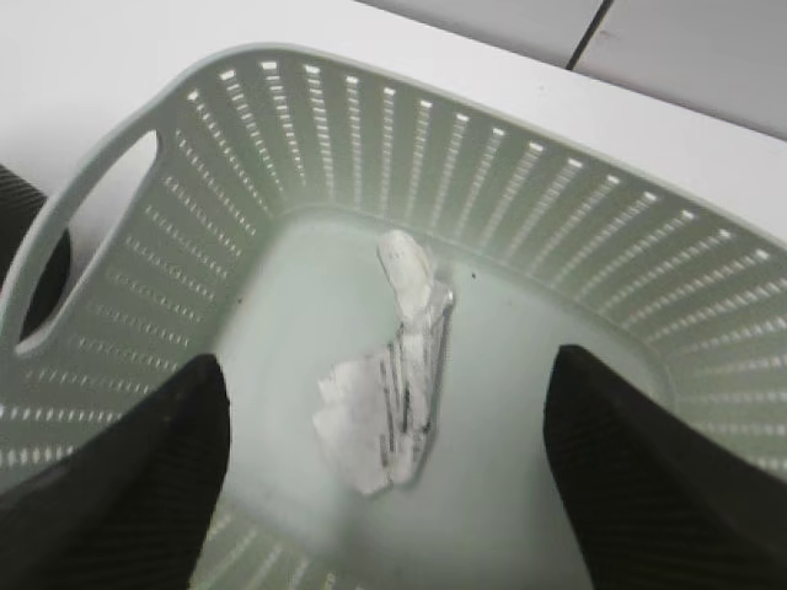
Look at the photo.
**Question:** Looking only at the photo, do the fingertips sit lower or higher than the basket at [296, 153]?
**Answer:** In the photo, the fingertips appear lower than the basket at [296, 153].

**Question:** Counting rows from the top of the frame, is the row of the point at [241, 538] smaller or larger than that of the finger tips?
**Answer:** The row number is larger for the point at [241, 538].

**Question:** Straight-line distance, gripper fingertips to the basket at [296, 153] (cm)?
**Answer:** That's about 12.3 centimeters.

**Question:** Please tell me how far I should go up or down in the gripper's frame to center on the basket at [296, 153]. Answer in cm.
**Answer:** It's 2.3 centimeters up.

